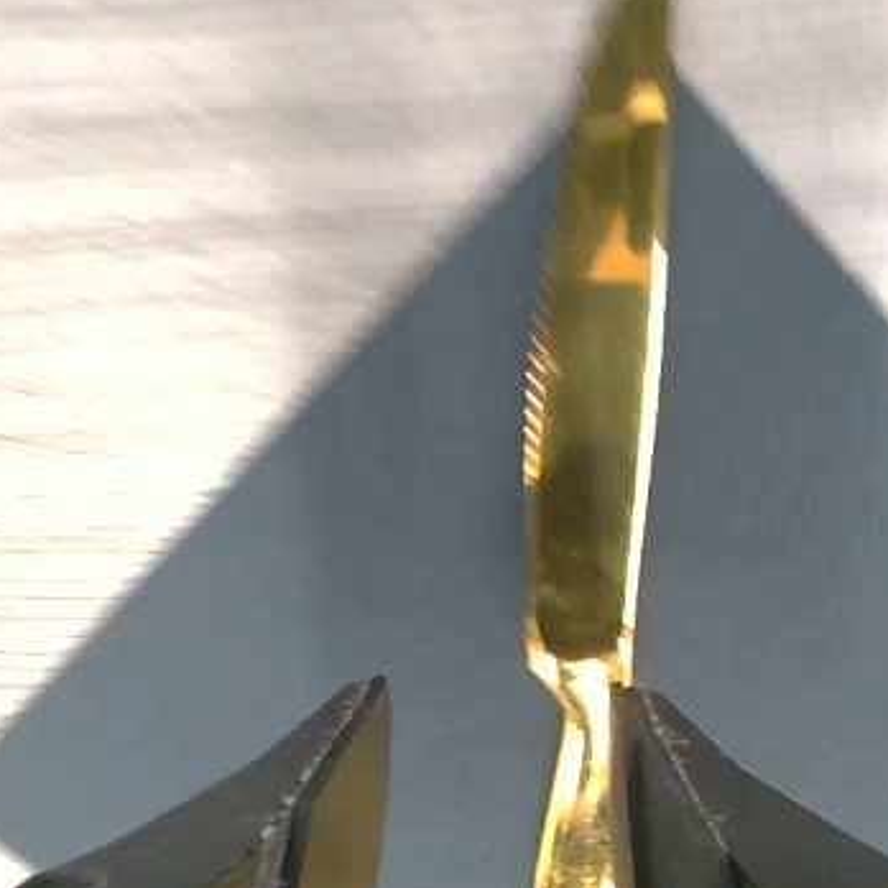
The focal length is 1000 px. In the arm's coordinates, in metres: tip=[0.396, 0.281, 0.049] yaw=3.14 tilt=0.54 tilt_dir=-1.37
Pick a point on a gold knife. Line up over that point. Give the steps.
Gold knife: pixel (593, 470)
Where the gripper would land: (524, 638)
Offset right in the picture: about 0.011 m
Offset up in the picture: about 0.031 m
Picture right, in the arm's axes = (cos(yaw), sin(yaw)) = (cos(3.14), sin(3.14)) = (-1.000, 0.002)
Picture up, in the arm's axes = (-sin(yaw), cos(yaw)) = (-0.002, -1.000)
Move = offset right * picture right + offset up * picture up = 0.011 * (-1.000, 0.002) + 0.031 * (-0.002, -1.000) = (-0.011, -0.031) m
New position = tip + move = (0.396, 0.281) + (-0.011, -0.031) = (0.385, 0.250) m
Distance to move = sqrt((-0.011)^2 + (-0.031)^2) = 0.033 m
Lined up to begin with (within 0.02 m)? 0.033 >= 0.02, so no
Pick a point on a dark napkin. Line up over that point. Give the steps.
Dark napkin: pixel (873, 649)
Where the gripper would land: (524, 638)
Offset right in the picture: about 0.061 m
Offset up in the picture: about -0.001 m
Picture right, in the arm's axes = (cos(yaw), sin(yaw)) = (cos(3.14), sin(3.14)) = (-1.000, 0.002)
Picture up, in the arm's axes = (-sin(yaw), cos(yaw)) = (-0.002, -1.000)
Move = offset right * picture right + offset up * picture up = 0.061 * (-1.000, 0.002) + (-0.001) * (-0.002, -1.000) = (-0.061, 0.001) m
New position = tip + move = (0.396, 0.281) + (-0.061, 0.001) = (0.335, 0.282) m
Distance to move = sqrt((-0.061)^2 + 0.001^2) = 0.061 m
Lined up to begin with (within 0.02 m)? 0.061 >= 0.02, so no
